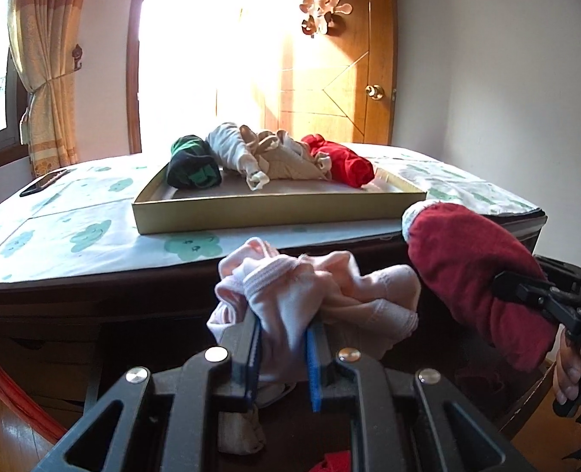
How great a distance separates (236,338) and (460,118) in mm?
1146

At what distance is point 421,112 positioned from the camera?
3.059 ft

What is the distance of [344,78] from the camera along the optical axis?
3.333ft

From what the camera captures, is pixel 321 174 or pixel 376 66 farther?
pixel 376 66

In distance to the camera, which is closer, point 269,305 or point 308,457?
point 269,305

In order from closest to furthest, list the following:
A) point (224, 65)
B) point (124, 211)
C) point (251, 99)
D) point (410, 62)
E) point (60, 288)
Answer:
1. point (60, 288)
2. point (124, 211)
3. point (410, 62)
4. point (251, 99)
5. point (224, 65)

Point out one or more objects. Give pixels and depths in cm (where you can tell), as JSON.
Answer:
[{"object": "shallow tan tray", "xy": [274, 211], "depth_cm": 23.3}, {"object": "phone", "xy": [43, 182]}]

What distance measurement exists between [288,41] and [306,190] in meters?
1.259

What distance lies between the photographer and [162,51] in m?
2.061

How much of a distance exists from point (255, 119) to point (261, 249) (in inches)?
64.67

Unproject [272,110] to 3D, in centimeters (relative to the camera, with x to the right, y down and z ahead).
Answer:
(-10.2, -72.3, 139.0)

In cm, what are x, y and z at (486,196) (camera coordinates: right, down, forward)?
(38.9, -7.9, 41.0)

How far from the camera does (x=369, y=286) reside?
127mm

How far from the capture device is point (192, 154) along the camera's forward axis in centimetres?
31.1

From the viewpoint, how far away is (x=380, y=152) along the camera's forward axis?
68.9 cm

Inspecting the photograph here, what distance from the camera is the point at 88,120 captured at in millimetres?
816

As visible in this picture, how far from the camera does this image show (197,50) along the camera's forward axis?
2293mm

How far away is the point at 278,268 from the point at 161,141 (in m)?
2.954
